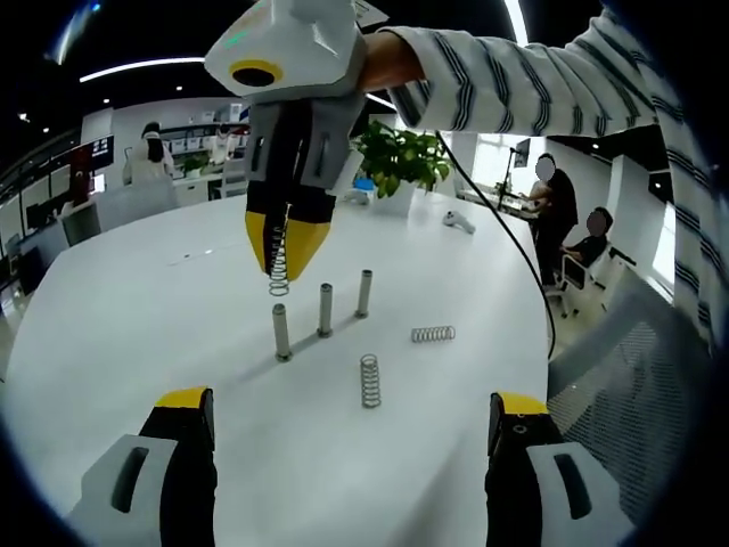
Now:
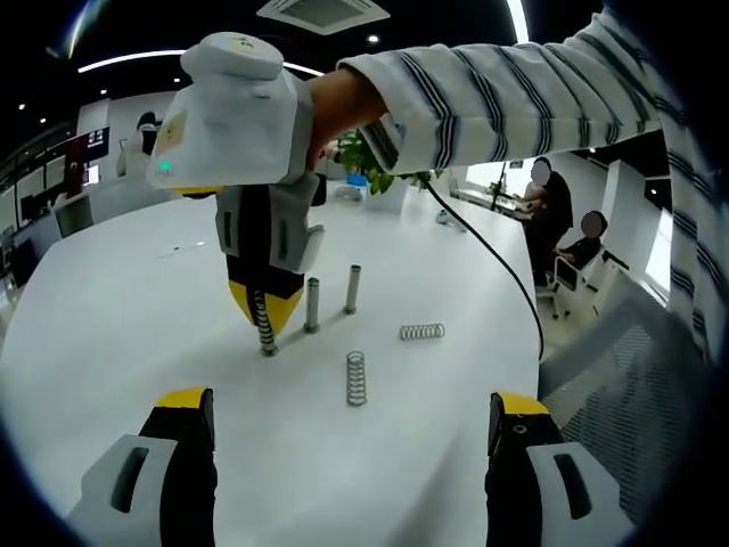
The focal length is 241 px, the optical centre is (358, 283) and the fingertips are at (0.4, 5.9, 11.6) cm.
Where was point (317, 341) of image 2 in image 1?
[330, 345]
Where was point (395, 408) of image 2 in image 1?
[407, 409]
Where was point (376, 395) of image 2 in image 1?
[389, 398]
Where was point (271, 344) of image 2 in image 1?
[286, 349]
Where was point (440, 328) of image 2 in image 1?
[450, 330]
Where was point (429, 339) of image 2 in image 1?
[441, 340]
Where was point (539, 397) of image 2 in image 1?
[549, 395]
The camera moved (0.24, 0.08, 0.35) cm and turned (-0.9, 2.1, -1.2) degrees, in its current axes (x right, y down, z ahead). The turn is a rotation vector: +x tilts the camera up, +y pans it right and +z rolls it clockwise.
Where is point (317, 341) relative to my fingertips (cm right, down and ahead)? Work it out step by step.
Same point in image 1: (330, 345)
Lens distortion: small
Without the rotation = (330, 345) rotated by (0.9, -2.1, 1.2) degrees = (320, 341)
Parallax in x = 320 - 317 = 3 px, too small to triangulate
Depth by eye ~ 23.5 cm
Right of the camera ~ -4.1 cm
Down from the camera ~ 5.8 cm
From the fingertips = (right, down, depth) - fingertips = (-4.1, 5.8, 23.5) - (0.4, 5.9, 11.6) = (-4.5, -0.1, 11.9) cm
Is that point where the fingertips would close? no
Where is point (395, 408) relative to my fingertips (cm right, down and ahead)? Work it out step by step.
Same point in image 1: (407, 409)
Lens distortion: too large to triangulate
Depth by eye ~ 17.7 cm
Right of the camera ~ 3.1 cm
Down from the camera ~ 10.2 cm
From the fingertips = (right, down, depth) - fingertips = (3.1, 10.2, 17.7) - (0.4, 5.9, 11.6) = (2.7, 4.3, 6.1) cm
Is that point where the fingertips would close? no
